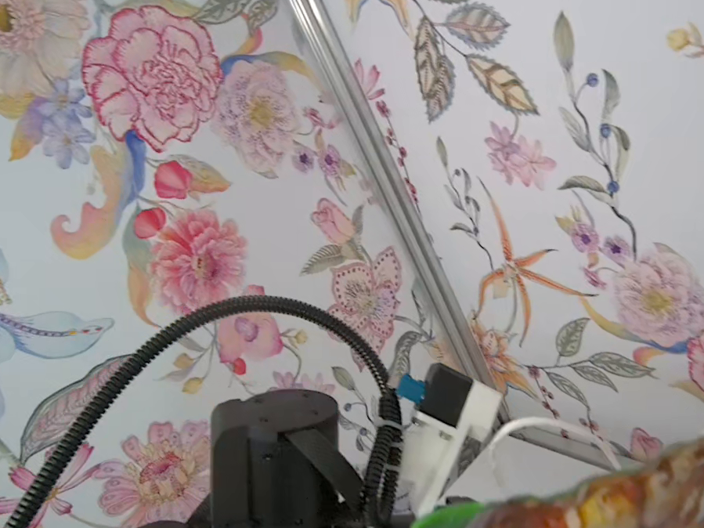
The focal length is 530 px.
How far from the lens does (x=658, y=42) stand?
43.7cm

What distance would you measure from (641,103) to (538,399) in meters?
0.48

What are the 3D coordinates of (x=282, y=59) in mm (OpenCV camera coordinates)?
(-90, -258, 756)

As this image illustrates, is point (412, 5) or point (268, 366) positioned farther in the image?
point (268, 366)

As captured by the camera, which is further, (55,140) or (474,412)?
(55,140)

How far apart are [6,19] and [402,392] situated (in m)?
0.58

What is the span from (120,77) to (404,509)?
0.57 m

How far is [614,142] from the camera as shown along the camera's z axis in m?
0.51

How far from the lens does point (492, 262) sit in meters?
0.74

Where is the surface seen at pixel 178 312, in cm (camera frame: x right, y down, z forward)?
(-21.5, 6.0, 68.6)

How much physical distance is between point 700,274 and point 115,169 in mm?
656

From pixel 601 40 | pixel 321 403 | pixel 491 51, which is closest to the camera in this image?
pixel 321 403

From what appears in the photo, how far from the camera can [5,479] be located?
599 millimetres

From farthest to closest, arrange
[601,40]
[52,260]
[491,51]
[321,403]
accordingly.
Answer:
[52,260]
[491,51]
[601,40]
[321,403]

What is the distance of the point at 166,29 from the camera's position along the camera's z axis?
2.262 feet

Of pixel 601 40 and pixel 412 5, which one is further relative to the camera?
pixel 412 5

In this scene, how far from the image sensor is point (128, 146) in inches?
26.22

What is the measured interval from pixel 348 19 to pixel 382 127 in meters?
0.14

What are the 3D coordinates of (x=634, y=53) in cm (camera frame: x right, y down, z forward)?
(25.2, -17.3, 45.7)

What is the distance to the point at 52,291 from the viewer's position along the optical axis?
2.055 feet

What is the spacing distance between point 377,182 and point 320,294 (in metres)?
0.18

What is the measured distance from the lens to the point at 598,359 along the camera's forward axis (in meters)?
0.66

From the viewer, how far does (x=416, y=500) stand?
306 millimetres
